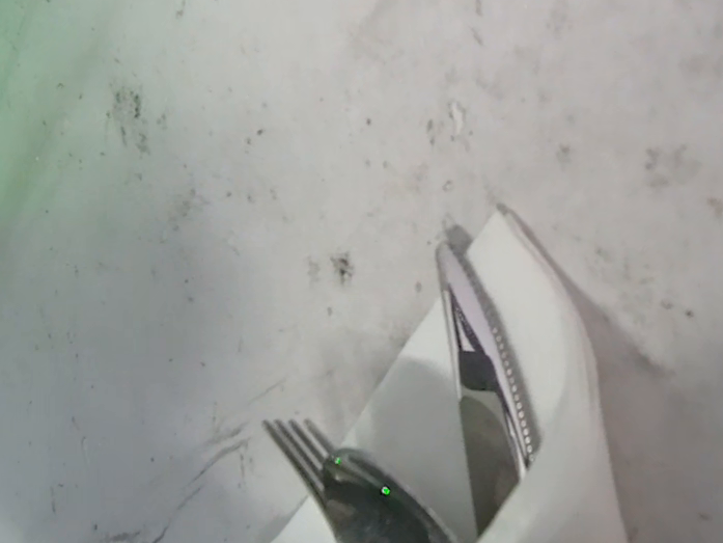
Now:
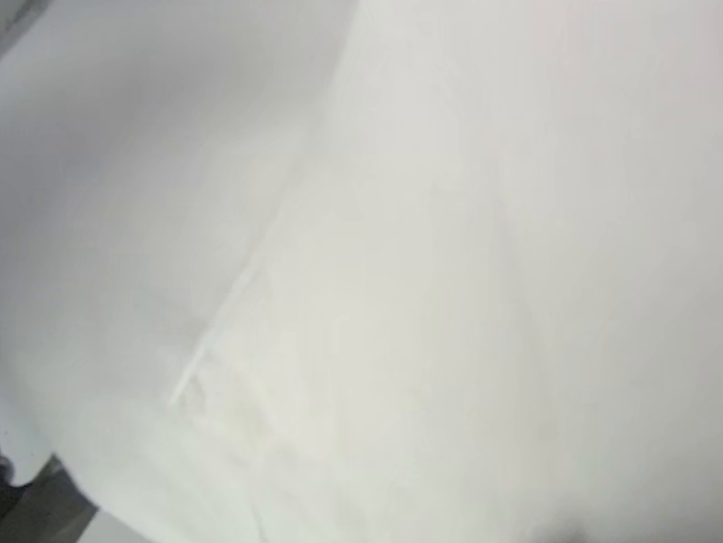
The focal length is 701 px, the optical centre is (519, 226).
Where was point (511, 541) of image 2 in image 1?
out of view
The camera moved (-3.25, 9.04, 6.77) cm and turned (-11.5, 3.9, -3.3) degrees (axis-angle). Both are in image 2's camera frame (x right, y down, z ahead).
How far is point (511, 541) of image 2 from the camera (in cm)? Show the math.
In image 1: out of view, so can't triangulate
Depth ≈ 8.9 cm
